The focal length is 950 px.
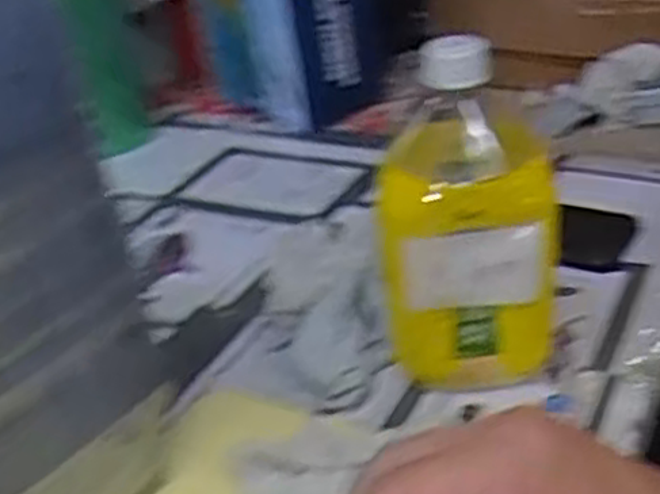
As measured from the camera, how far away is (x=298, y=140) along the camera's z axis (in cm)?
91.6

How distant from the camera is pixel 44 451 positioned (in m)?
0.451

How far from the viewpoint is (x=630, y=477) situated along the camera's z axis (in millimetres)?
294

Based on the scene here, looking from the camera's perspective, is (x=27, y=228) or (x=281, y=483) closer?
(x=27, y=228)

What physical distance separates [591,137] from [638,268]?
25.0cm

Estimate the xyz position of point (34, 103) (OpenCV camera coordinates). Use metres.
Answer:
(-0.115, -0.055, 0.404)

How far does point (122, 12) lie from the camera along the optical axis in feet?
3.316

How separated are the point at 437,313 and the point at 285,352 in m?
0.125

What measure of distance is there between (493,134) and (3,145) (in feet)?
0.810

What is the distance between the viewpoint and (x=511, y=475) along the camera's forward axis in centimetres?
29.1

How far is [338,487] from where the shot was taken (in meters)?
0.479

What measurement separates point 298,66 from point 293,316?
1.155 feet

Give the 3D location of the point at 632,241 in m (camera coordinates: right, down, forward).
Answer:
(0.226, -0.004, 0.689)

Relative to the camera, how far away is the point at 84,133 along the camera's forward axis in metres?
0.442

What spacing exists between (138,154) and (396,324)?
17.43 inches

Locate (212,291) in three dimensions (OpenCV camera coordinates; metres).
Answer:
(-0.084, 0.034, 0.712)

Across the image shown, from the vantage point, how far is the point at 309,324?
614 millimetres

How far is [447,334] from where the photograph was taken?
21.14 inches

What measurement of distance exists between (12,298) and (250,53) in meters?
0.578
